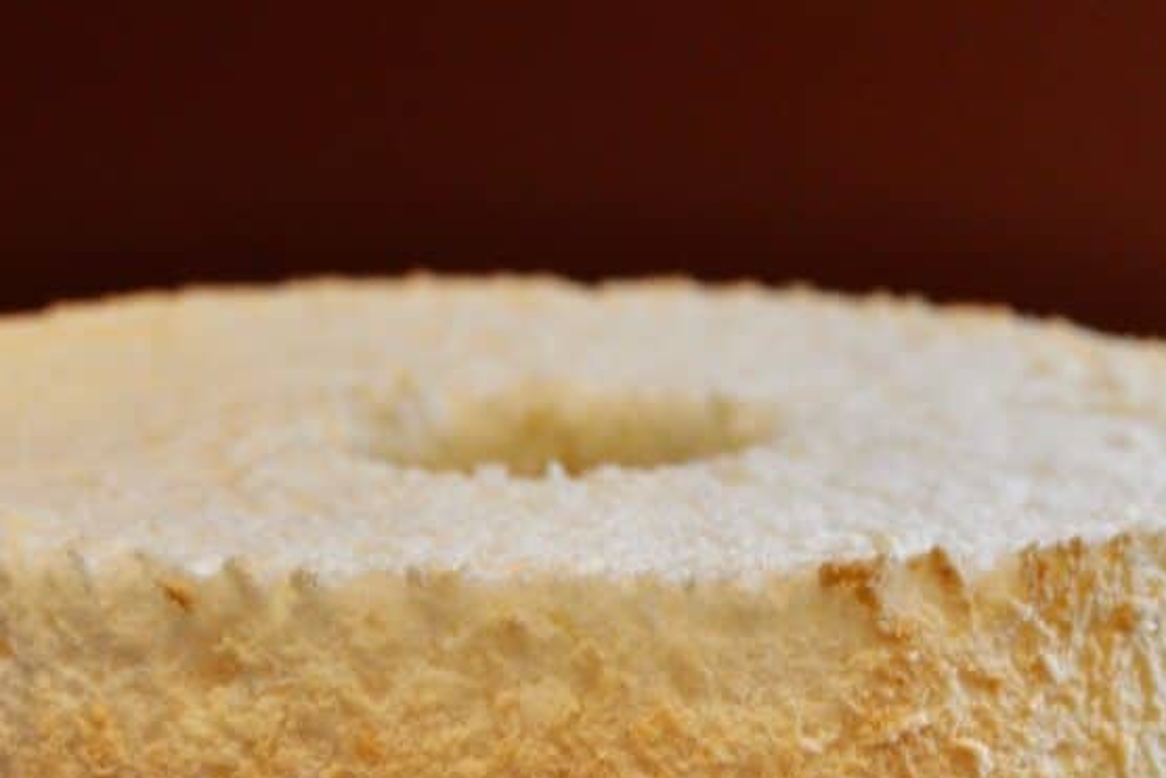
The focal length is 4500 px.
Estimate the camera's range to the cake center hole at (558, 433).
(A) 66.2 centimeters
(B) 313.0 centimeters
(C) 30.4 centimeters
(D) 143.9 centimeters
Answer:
(A)
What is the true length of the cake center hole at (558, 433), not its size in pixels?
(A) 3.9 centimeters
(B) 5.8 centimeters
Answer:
(B)
